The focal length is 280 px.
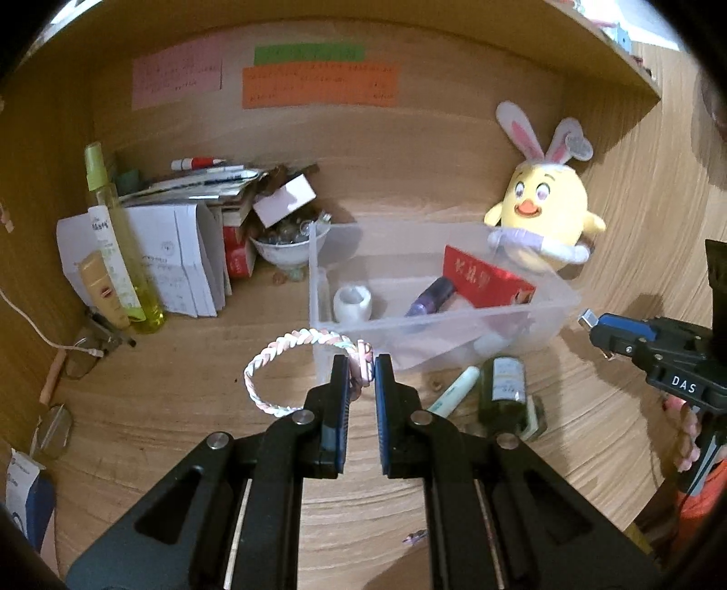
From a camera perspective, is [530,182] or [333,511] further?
[530,182]

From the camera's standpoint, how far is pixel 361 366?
5.05 inches

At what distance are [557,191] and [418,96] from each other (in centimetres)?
24.0

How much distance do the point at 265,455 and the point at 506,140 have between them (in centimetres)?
51.0

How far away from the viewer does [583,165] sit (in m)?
0.32

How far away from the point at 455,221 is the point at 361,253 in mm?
221

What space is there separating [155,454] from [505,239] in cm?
46.0

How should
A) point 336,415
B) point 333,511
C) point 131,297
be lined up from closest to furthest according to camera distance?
1. point 336,415
2. point 333,511
3. point 131,297

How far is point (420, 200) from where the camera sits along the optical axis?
42.4 cm

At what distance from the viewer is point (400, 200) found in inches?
16.49

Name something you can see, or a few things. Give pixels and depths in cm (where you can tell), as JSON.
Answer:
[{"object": "yellow spray bottle", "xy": [118, 253]}, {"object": "pink-and-white braided bracelet", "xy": [269, 355]}, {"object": "dark green bottle", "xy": [502, 390], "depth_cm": 18.5}, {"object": "bowl", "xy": [288, 247], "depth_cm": 31.4}, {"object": "white pen", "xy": [454, 392], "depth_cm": 21.1}, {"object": "clear plastic bin", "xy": [435, 317]}]

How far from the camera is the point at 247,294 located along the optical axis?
0.32 meters

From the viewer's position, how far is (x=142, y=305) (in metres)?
0.24

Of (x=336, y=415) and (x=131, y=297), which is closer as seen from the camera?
(x=336, y=415)

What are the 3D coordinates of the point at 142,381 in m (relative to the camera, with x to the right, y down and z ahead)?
(-0.219, 0.088, 0.203)

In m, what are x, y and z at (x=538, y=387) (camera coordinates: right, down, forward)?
(0.174, 0.093, 0.226)

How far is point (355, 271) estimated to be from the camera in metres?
0.34

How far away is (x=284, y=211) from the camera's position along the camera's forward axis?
316 mm
